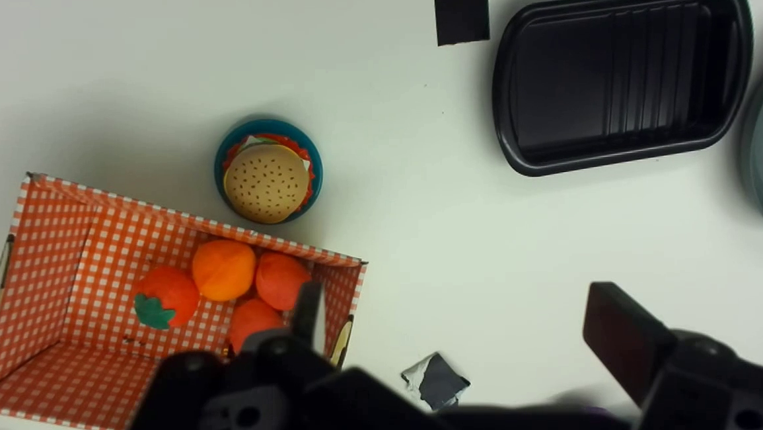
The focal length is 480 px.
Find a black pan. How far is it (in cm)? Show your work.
Location: (563, 89)
Endpoints: (492, 96), (751, 59)
Size in the image = sqrt((751 - 492)^2 + (96 - 59)^2) = 262 px
True size ≈ 24.6 cm
Distance = focal length * true size / size in the image = 480 * 24.6 / 262 = 45.1 cm
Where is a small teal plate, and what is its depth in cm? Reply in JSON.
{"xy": [236, 134], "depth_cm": 43.8}
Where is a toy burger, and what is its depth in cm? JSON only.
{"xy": [266, 182], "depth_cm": 39.4}
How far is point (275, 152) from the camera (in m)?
0.394
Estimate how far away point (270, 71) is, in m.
0.437
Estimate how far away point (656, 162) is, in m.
0.523
